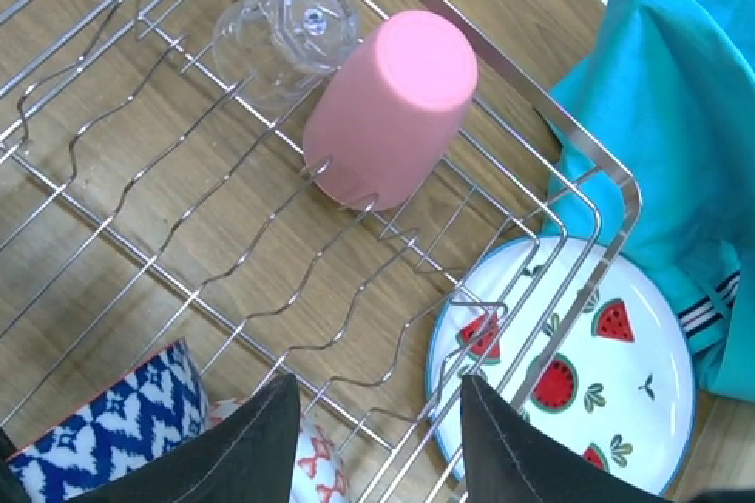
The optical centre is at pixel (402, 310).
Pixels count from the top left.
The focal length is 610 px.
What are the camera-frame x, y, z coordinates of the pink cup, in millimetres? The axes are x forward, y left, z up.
(293, 8, 92)
